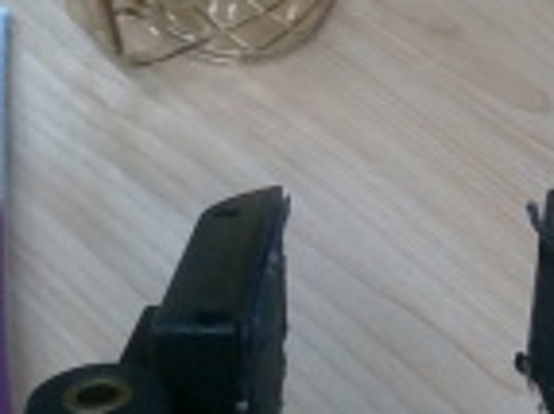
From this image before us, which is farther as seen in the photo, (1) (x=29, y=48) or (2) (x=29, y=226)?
(1) (x=29, y=48)

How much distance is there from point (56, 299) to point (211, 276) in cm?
16.0

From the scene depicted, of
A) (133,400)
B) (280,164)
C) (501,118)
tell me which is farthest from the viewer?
(501,118)

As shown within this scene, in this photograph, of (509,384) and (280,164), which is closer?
(509,384)

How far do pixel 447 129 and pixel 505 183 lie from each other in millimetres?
26

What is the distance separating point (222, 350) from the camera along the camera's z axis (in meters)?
0.075

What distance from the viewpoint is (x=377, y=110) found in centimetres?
27.9

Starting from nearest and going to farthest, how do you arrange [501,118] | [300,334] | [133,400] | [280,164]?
[133,400], [300,334], [280,164], [501,118]

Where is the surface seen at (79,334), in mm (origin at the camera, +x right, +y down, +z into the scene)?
(-53, 35, 231)

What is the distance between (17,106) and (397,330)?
0.434ft

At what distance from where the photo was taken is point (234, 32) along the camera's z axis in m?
0.264

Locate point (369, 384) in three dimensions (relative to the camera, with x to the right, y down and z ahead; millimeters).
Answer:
(26, 50, 235)

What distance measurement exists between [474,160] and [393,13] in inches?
2.50

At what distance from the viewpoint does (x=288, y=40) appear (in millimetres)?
275

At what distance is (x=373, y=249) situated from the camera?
0.255 m

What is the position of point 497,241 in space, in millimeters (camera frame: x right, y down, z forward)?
(70, 11, 262)

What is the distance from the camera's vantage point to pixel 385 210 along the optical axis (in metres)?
0.262

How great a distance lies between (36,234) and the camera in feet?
0.795

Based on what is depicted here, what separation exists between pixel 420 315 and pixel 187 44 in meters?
0.110

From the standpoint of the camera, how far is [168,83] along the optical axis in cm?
27.2

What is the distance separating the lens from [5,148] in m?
0.245

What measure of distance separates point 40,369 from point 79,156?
6.5 cm

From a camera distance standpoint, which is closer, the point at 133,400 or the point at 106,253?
the point at 133,400
